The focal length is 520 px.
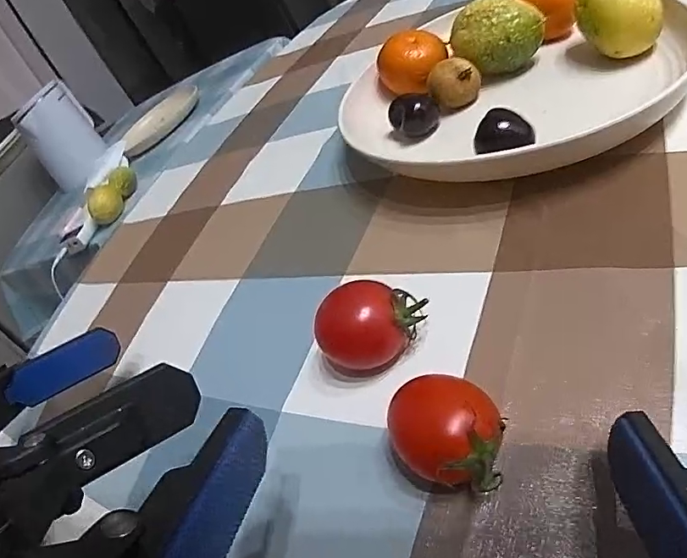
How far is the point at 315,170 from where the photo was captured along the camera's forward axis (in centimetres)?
30.0

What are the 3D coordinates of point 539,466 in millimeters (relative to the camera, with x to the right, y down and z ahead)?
(51, 51, 127)

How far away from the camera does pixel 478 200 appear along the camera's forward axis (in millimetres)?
212

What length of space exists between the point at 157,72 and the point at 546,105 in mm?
2853

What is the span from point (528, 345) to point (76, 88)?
3.565 m

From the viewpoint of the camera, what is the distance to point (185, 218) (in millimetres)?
348

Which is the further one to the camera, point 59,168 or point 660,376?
point 59,168

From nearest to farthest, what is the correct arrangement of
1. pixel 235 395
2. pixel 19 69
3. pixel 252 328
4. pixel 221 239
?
pixel 235 395
pixel 252 328
pixel 221 239
pixel 19 69

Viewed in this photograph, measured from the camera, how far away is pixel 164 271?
1.020 feet

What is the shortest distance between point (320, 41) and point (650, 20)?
0.365 m

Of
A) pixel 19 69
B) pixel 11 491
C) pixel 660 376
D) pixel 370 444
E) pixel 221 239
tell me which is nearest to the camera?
pixel 11 491

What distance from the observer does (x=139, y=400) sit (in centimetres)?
13.1

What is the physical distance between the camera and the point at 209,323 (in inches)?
9.74

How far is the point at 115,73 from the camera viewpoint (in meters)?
2.721

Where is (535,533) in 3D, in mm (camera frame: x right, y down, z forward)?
(47, 66, 115)

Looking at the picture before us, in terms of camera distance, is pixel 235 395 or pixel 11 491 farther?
pixel 235 395

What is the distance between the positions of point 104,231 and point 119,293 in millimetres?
444

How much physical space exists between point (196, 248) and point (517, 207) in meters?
0.193

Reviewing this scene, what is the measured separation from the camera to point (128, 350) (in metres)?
0.272

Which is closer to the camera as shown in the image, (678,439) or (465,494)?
(678,439)

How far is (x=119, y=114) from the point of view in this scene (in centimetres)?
302.0

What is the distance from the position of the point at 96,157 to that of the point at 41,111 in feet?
0.560

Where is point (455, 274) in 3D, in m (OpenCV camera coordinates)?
(0.041, -0.002, 0.190)
